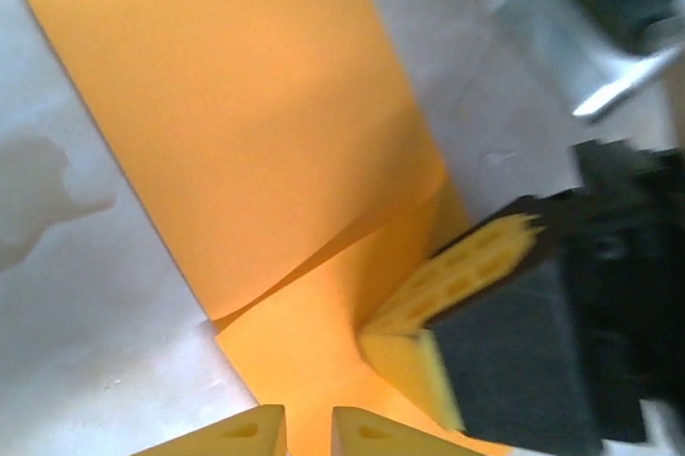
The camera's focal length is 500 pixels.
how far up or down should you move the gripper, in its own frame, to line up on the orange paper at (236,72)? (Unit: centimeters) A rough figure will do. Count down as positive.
-5

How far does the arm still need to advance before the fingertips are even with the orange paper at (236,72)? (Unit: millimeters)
85

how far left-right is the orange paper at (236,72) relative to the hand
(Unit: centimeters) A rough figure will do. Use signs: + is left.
2

